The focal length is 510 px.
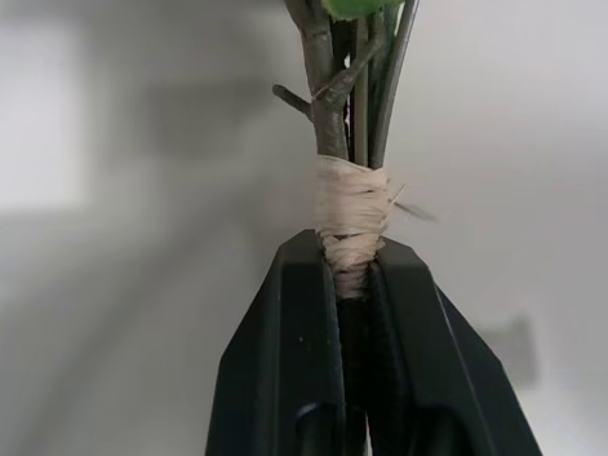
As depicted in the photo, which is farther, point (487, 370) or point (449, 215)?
point (449, 215)

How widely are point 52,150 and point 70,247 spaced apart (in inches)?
0.87

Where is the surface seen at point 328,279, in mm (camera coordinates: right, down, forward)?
(4, 8, 76)

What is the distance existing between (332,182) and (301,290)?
2.0 centimetres

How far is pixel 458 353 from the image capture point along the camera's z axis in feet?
0.219

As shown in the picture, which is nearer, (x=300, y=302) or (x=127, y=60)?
(x=300, y=302)

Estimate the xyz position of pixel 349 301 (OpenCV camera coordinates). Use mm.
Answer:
(7, 12, 83)

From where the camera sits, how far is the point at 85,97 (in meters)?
0.114

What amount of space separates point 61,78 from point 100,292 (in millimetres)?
50

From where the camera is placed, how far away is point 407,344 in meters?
0.067

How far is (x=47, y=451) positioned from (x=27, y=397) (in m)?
0.011

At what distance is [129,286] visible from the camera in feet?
0.352

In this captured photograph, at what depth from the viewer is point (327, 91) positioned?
85 millimetres

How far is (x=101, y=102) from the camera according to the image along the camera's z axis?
11.4 cm

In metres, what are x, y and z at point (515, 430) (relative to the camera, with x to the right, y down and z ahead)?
(0.025, 0.024, 0.061)

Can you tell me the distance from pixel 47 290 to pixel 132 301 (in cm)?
1.9

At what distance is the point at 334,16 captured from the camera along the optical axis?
80mm

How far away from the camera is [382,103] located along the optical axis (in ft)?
0.278

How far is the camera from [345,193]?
8.4 cm

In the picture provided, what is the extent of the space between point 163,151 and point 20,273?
4.0cm
